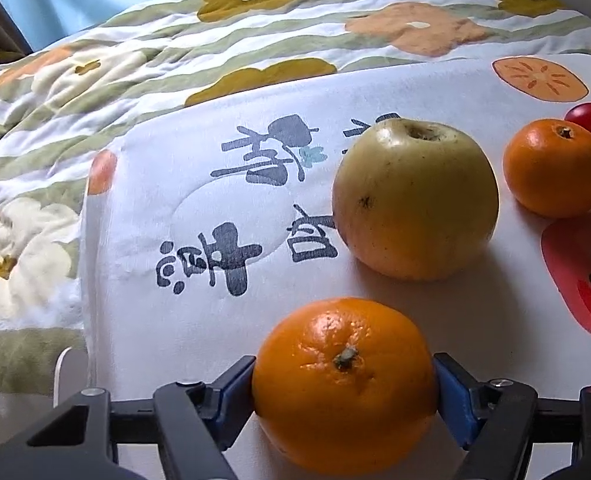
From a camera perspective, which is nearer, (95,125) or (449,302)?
(449,302)

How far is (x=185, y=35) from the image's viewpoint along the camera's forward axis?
928 millimetres

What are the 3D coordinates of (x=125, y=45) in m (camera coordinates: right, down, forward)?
(-0.416, -0.464, 0.921)

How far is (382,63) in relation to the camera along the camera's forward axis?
0.699 m

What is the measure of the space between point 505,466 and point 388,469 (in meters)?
0.086

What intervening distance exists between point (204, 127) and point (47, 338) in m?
0.303

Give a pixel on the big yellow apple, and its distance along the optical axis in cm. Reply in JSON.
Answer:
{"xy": [415, 198], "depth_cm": 16.4}

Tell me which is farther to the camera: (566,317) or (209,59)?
(209,59)

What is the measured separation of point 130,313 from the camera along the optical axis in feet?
0.660

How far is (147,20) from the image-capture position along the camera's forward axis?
3.321 feet

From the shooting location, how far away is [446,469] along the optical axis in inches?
5.36

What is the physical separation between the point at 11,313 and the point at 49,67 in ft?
2.256

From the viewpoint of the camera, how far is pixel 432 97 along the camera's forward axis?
0.300m

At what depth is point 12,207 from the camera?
613 mm

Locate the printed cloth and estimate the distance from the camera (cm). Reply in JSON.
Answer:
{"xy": [235, 186], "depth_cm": 25.5}

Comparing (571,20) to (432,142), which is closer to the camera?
(432,142)

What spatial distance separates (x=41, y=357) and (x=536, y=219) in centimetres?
47.7

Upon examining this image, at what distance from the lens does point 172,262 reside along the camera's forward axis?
8.73 inches

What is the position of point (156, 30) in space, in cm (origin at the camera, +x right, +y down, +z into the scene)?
(-35.5, -51.6, 96.3)
